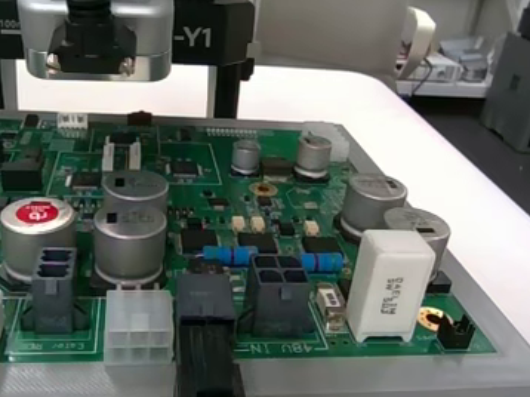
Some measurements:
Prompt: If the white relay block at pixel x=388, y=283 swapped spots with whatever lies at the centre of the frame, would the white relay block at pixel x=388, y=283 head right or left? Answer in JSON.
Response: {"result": "left"}

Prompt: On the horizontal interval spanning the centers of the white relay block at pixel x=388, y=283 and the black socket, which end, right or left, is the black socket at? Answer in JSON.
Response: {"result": "left"}

